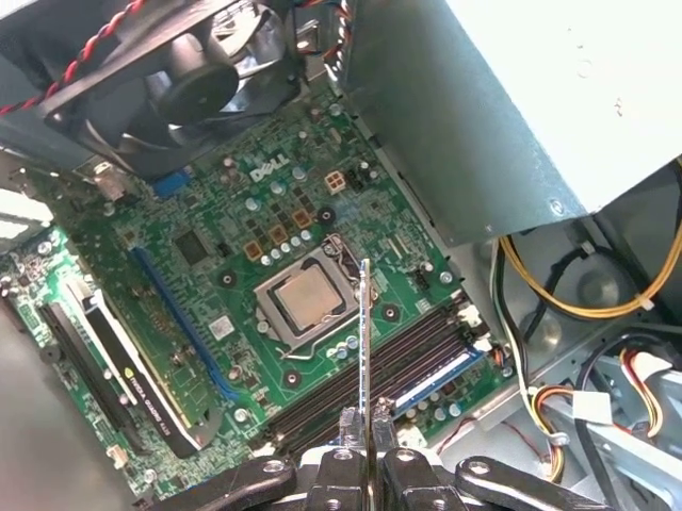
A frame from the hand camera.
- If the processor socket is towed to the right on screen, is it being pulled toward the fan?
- no
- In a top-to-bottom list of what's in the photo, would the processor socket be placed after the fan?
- yes
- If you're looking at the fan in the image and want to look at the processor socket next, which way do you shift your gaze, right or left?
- right
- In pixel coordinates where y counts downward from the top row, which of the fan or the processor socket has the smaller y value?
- the fan
